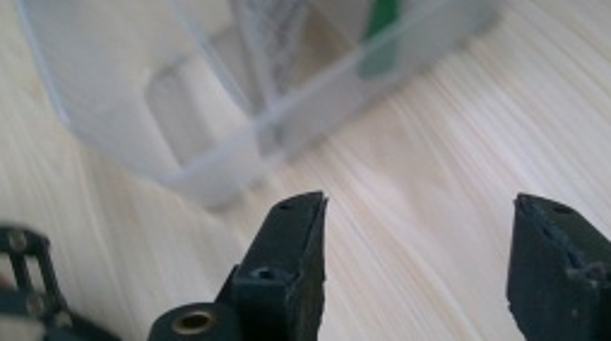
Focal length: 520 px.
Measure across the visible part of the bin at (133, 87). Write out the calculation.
True span ≈ 20.5 cm
Edges: (37, 57), (441, 57)
Span in the image = 441 - 37 = 404 px
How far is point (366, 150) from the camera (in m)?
0.287
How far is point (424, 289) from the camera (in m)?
0.245
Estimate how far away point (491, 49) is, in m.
0.297
